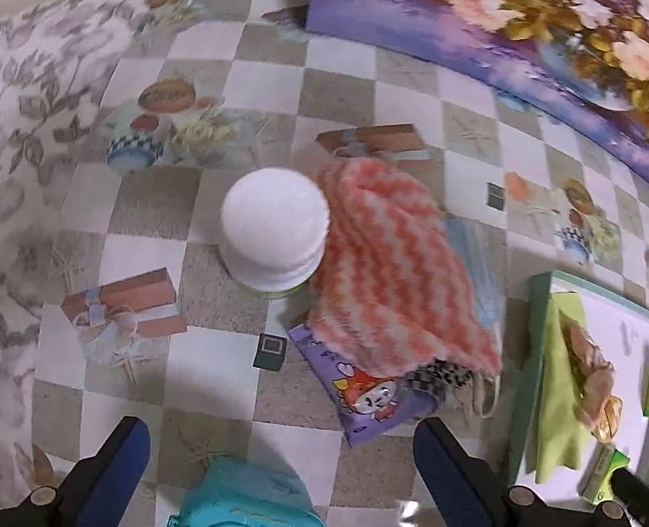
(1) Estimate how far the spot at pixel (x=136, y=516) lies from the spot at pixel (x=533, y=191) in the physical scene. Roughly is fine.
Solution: About 0.47 m
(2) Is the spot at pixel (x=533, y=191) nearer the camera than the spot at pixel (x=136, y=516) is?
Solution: No
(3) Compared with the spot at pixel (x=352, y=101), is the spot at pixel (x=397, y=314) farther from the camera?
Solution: No
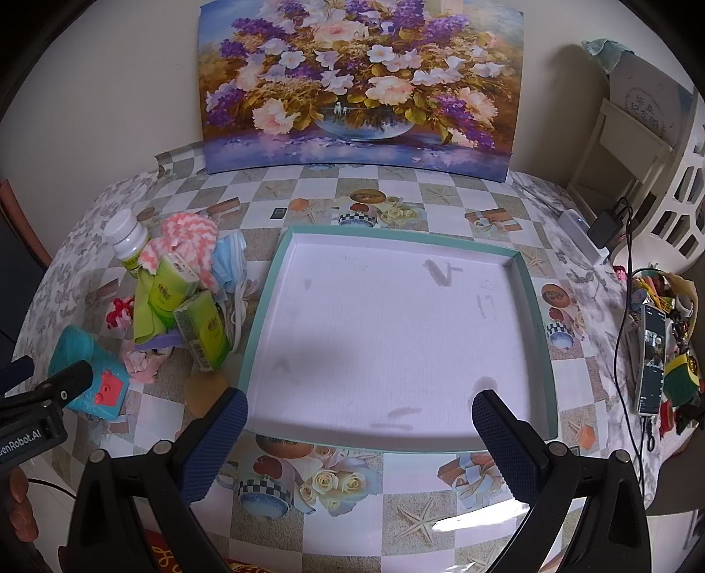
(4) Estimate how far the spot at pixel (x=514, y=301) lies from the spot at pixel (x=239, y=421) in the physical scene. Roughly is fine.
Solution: About 0.32 m
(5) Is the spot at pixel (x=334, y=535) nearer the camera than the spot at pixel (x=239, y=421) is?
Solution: No
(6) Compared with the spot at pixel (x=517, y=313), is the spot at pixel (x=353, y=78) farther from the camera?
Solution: Yes
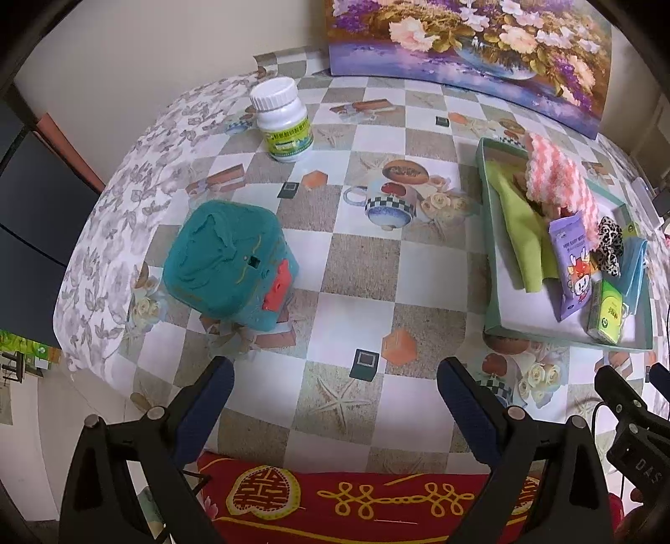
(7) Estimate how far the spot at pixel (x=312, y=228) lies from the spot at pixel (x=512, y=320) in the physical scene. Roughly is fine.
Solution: About 0.22 m
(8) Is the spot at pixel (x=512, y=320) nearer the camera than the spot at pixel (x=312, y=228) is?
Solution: Yes
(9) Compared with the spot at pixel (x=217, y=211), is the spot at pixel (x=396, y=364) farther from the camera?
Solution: Yes
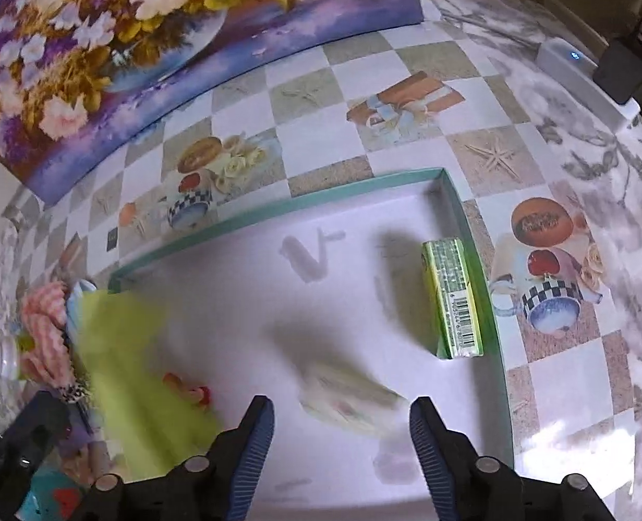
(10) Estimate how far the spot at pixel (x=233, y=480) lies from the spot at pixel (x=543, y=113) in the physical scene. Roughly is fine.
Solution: About 0.34 m
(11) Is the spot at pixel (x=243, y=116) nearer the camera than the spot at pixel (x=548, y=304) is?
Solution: No
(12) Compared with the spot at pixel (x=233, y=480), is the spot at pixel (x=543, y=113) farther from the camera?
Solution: Yes
